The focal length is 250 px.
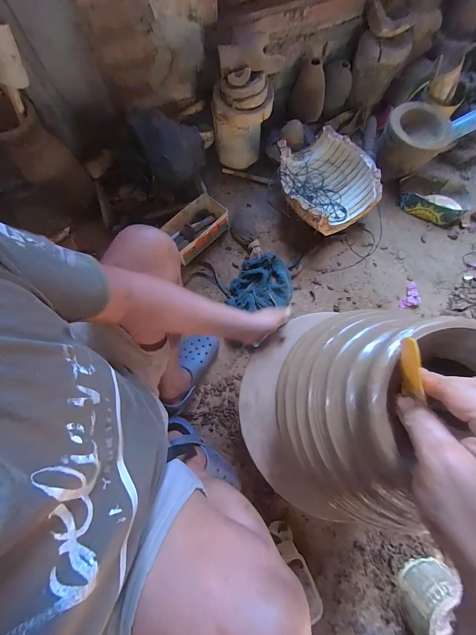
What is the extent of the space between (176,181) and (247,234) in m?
0.337

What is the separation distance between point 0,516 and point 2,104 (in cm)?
101.0

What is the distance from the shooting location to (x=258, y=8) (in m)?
0.807

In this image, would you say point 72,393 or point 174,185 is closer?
point 72,393

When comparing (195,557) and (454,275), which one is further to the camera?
(454,275)

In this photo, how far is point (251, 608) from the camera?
26.1 centimetres

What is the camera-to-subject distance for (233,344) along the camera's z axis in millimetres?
804

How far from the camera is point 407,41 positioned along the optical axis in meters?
0.867

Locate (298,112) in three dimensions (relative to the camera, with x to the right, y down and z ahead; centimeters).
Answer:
(24.5, -83.6, 101.0)

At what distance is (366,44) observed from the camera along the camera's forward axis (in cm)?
85.6

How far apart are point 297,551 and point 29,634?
73.4cm

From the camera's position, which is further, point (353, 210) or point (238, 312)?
point (353, 210)

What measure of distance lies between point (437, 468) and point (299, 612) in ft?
0.879

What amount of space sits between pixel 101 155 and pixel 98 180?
80 mm

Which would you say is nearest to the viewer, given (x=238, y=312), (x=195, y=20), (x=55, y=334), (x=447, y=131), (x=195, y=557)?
(x=55, y=334)

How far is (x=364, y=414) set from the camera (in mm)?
230

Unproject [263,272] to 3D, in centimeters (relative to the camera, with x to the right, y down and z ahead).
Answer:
(8.5, -15.2, 83.8)

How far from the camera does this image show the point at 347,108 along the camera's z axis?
0.975 meters

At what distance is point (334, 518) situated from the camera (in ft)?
1.453

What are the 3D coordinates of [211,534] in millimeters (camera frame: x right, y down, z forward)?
(-34, 282, 322)

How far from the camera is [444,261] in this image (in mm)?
890

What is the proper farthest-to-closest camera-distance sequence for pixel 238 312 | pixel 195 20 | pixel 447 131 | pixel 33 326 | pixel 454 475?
pixel 447 131 → pixel 195 20 → pixel 238 312 → pixel 33 326 → pixel 454 475

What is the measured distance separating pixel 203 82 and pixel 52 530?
3.756ft
